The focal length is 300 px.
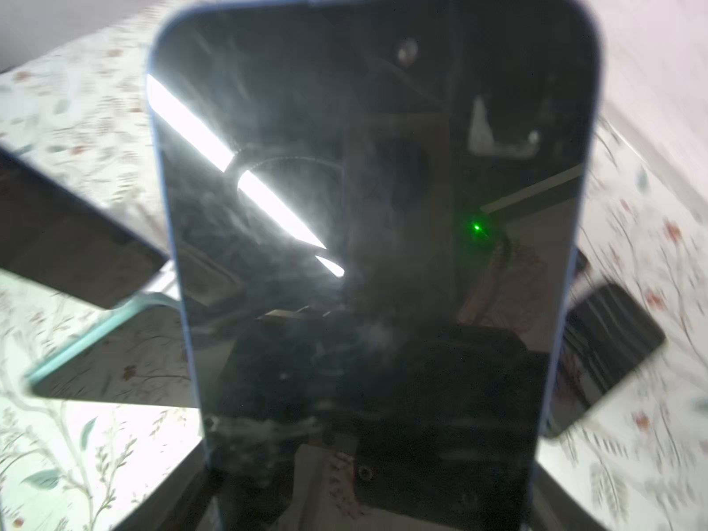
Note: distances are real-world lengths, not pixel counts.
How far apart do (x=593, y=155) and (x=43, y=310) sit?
61.1 centimetres

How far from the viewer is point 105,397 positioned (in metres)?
0.17

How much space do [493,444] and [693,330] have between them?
1.175ft

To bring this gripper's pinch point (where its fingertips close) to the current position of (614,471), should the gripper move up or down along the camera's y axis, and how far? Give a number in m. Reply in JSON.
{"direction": "down", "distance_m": 0.115}

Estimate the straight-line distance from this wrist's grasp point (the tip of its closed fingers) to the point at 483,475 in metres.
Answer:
0.04

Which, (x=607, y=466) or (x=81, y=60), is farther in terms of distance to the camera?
(x=81, y=60)

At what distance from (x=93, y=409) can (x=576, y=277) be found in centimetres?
47.6

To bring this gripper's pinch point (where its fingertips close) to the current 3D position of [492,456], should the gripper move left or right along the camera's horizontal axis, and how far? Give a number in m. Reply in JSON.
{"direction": "right", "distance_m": 0.029}

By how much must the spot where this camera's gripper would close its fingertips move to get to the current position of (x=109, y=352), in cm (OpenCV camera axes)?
(-12.2, -0.8, 5.6)

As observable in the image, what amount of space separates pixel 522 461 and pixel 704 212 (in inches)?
16.63

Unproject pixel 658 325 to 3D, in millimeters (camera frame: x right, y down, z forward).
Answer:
(281, 51, 268)

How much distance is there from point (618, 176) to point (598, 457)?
265 millimetres

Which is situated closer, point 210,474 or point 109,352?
point 210,474

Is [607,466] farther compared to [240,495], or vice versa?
[607,466]

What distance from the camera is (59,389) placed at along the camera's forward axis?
150mm

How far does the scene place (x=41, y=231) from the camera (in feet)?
0.73

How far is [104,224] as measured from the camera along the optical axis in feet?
0.80

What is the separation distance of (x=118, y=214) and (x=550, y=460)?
478 mm

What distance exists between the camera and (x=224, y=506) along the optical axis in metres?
0.07

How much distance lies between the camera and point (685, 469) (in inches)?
9.72

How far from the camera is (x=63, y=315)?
31.3 centimetres

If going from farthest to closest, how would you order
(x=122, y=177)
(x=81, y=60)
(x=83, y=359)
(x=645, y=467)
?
(x=81, y=60)
(x=122, y=177)
(x=645, y=467)
(x=83, y=359)

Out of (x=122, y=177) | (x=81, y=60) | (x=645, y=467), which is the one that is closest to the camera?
(x=645, y=467)

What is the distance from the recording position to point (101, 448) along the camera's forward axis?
0.915 feet

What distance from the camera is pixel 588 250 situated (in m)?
0.30

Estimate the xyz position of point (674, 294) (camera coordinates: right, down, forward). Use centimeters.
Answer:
(31.3, 2.6, 28.2)

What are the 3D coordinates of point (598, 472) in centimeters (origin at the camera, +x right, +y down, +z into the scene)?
(20.7, 16.4, 25.0)
